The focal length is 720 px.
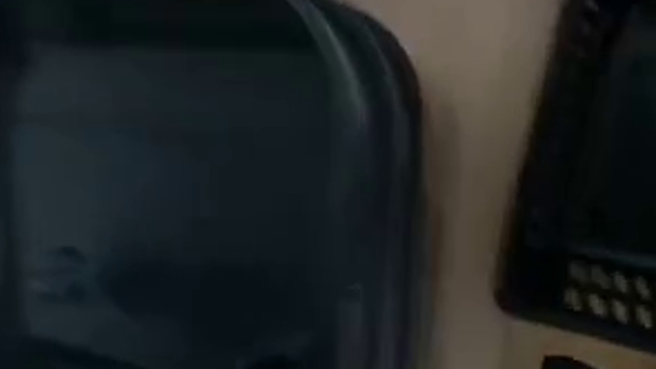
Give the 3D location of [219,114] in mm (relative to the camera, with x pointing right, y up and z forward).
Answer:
(-36, 23, 247)

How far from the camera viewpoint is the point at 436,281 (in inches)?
9.34

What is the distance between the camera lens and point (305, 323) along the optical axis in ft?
0.795

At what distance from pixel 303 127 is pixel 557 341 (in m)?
0.111

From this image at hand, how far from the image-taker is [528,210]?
213 mm

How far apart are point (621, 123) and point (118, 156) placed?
0.565ft

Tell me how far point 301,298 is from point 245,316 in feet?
0.073

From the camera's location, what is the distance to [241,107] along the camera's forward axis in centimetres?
24.4

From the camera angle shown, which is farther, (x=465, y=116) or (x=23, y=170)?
(x=23, y=170)

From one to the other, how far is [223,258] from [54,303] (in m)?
0.074

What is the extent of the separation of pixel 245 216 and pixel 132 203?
44mm

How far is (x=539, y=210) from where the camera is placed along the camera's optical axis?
0.218 meters

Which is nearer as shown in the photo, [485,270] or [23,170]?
[485,270]

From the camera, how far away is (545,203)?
0.729ft

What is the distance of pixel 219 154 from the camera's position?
24.9 centimetres

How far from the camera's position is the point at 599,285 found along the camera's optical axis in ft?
0.703

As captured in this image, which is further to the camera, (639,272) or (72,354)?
(72,354)

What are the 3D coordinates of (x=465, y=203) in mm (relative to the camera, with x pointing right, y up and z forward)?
(45, -6, 232)

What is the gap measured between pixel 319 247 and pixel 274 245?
0.016 m

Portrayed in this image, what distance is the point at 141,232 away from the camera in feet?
0.856

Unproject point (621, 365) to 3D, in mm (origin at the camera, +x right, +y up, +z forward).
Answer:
(99, -61, 233)
